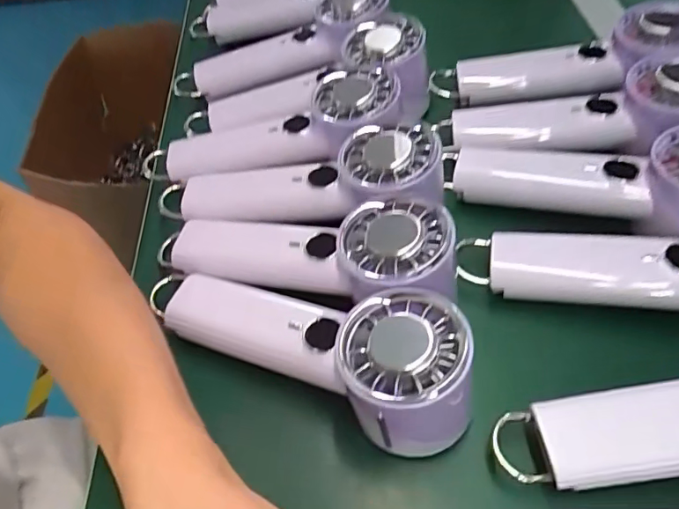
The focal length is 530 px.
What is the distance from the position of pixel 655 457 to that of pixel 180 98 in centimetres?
41.3

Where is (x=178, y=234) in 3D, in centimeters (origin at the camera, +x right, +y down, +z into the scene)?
(-10.9, -1.3, 35.1)

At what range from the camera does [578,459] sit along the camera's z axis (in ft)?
0.818

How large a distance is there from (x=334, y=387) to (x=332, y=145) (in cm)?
16.8

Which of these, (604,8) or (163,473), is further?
(604,8)

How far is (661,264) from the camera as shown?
0.971ft

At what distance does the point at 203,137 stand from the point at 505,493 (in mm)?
309

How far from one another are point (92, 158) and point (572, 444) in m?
1.263

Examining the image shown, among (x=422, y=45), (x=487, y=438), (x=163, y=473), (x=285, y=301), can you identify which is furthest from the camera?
(x=422, y=45)

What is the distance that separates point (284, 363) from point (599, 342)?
7.49 inches

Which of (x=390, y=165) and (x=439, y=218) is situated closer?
(x=439, y=218)

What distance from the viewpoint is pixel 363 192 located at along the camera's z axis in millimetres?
317

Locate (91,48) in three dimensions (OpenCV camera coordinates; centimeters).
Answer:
(-54.8, -45.3, 113.7)

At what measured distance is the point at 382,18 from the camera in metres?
0.414

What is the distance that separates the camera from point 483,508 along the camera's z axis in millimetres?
270

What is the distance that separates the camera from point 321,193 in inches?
13.42

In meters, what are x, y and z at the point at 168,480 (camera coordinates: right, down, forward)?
(-0.058, 0.076, 0.174)

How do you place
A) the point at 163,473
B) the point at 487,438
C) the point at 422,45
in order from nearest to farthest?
the point at 163,473
the point at 487,438
the point at 422,45

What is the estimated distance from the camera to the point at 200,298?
1.014ft

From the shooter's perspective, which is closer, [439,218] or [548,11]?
[439,218]

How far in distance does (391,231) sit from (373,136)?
0.082 metres

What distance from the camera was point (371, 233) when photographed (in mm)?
292

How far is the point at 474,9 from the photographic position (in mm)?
582
